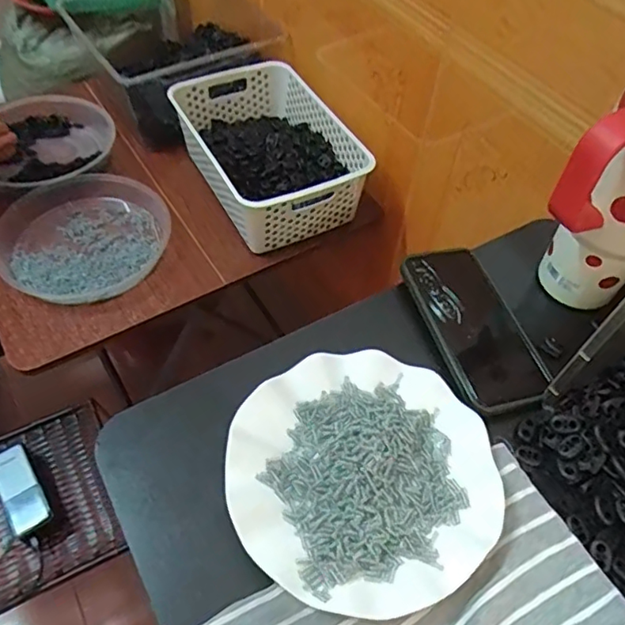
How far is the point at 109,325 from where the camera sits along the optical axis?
737 mm

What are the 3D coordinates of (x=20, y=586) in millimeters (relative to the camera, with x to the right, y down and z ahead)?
(-387, 363, 740)

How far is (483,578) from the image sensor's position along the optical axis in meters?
0.37

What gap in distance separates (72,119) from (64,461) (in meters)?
0.59

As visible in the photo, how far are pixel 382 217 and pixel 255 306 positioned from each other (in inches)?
10.63

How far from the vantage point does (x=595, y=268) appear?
46.8cm

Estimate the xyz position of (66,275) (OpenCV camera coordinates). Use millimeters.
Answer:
(-340, -51, 774)

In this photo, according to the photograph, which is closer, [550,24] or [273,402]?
[273,402]

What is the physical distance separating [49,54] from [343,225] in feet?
3.20

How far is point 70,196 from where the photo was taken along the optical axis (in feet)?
2.82

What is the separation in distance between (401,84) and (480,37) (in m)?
0.15

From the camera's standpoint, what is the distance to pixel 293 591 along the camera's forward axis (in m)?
0.34

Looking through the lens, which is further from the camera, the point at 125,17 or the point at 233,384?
the point at 125,17

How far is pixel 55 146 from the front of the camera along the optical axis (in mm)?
941

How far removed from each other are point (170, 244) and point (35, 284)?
0.19 metres

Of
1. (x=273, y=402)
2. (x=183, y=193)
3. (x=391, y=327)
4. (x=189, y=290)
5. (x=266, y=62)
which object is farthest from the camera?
(x=266, y=62)

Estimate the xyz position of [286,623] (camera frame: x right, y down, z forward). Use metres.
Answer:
(-0.016, 0.192, 0.345)

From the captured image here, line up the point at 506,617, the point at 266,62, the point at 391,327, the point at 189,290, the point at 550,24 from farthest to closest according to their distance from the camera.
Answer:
the point at 266,62 > the point at 189,290 > the point at 550,24 > the point at 391,327 > the point at 506,617

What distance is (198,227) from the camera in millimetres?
809

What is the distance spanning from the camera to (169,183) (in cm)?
84.9

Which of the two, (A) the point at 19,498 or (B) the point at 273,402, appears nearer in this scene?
(B) the point at 273,402

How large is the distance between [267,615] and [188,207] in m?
0.61

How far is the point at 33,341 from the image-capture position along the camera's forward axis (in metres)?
0.73
